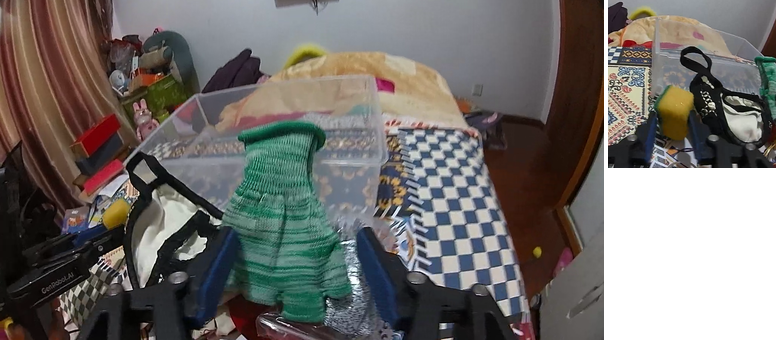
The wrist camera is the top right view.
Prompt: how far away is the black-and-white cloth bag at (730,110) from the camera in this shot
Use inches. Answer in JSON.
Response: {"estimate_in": 6}

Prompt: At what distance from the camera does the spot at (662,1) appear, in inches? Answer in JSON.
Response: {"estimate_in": 49}

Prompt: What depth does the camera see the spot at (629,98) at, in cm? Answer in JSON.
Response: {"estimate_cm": 17}

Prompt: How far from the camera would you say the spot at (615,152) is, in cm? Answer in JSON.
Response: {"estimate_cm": 6}

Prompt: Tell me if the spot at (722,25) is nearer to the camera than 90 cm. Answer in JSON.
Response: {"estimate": false}

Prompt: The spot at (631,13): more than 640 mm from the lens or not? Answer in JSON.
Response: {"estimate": true}

